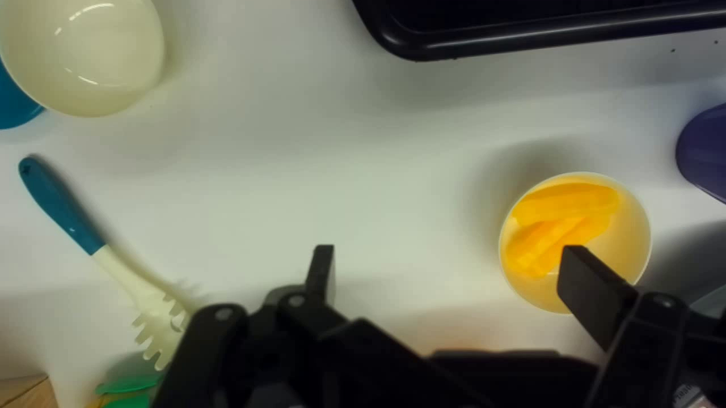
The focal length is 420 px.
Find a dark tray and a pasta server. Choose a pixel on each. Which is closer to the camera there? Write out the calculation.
Dark tray: pixel (510, 42), depth ~ 21.6 cm
Pasta server: pixel (62, 209), depth ~ 26.1 cm
Comparison: 21.6 < 26.1
Closer to the camera: dark tray
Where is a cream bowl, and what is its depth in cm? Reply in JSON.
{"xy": [623, 249], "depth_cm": 23.6}
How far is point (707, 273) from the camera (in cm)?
26.6
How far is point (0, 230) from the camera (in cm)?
27.8
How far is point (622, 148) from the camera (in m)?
0.25
